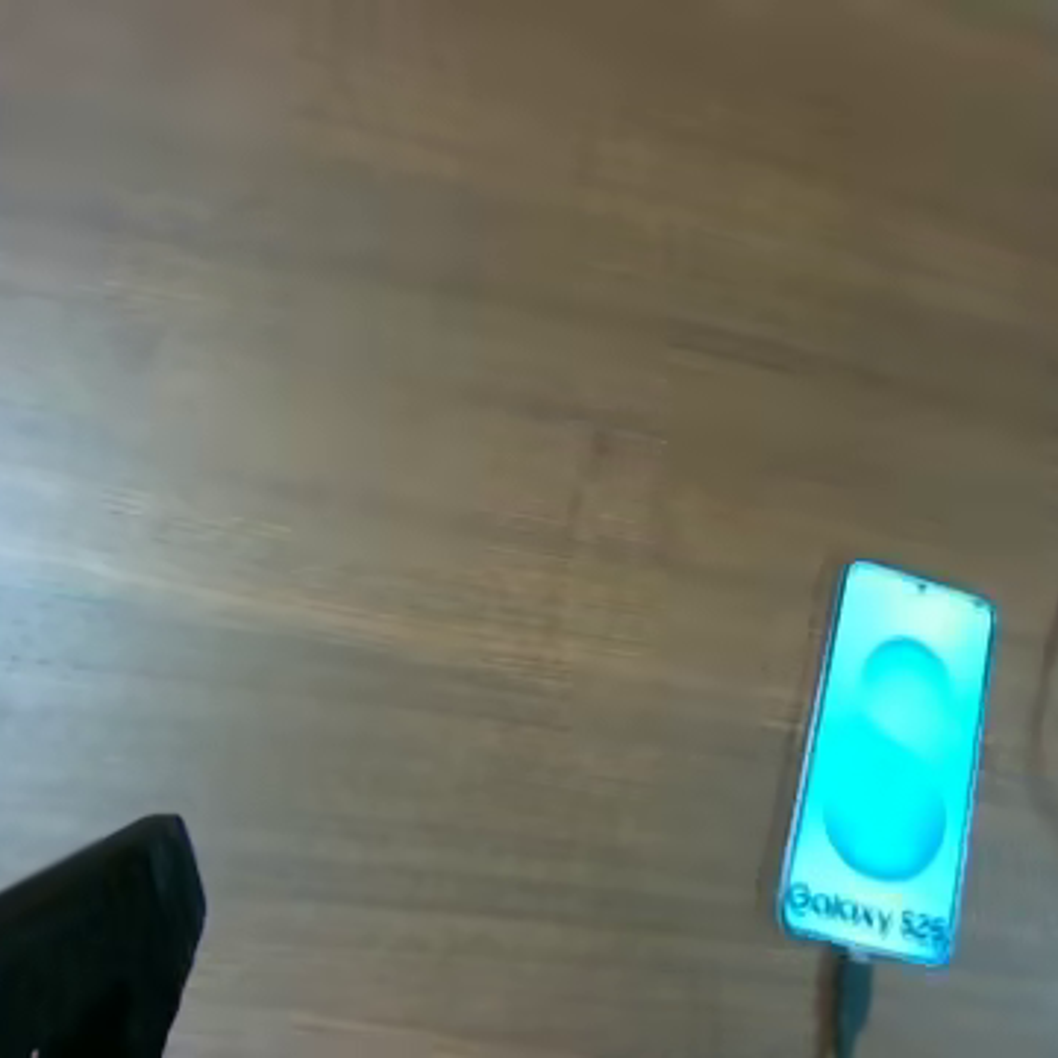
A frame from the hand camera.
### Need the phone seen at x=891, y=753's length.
14.6 cm.

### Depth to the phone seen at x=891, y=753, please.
37.1 cm.

